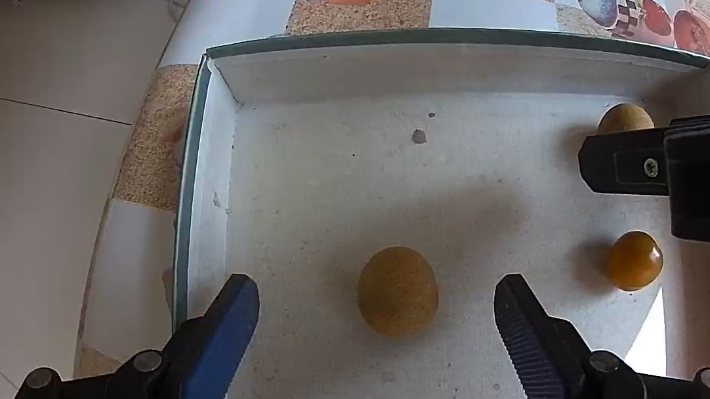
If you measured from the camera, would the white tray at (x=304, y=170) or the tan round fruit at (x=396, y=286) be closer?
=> the tan round fruit
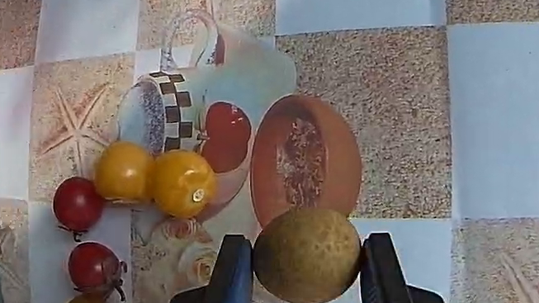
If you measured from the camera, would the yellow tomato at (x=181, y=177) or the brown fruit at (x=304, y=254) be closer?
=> the brown fruit
